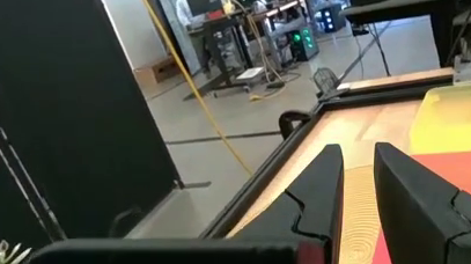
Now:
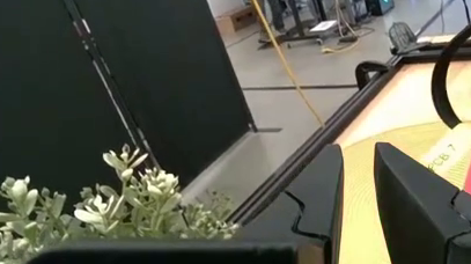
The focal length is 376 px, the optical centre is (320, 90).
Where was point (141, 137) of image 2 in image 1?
[46, 208]
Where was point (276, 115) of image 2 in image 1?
[202, 168]
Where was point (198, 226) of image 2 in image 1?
out of view
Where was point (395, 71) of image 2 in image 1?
[317, 118]
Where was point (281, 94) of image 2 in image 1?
[209, 145]
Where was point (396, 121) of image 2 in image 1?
hidden
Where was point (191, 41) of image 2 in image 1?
[106, 96]
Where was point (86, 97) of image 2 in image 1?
out of view
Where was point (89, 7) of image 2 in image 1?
out of view
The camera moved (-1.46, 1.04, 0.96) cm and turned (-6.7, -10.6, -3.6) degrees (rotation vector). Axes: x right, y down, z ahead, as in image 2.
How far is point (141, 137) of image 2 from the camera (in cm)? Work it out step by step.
In image 1: (46, 208)
Lens distortion: small
With the camera's turn undone = (46, 208) rotated by (6.7, 10.6, 3.6) degrees = (141, 138)
Shift in y = 138 - 137 = 1 px, too small to triangulate
Estimated depth ≈ 212.6 cm
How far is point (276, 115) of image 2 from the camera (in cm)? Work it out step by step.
In image 1: (202, 168)
Lens distortion: small
With the camera's turn undone = (202, 168) rotated by (6.7, 10.6, 3.6) degrees = (273, 116)
Shift in x = 273 - 276 = -3 px, too small to triangulate
Estimated depth ≈ 310.2 cm
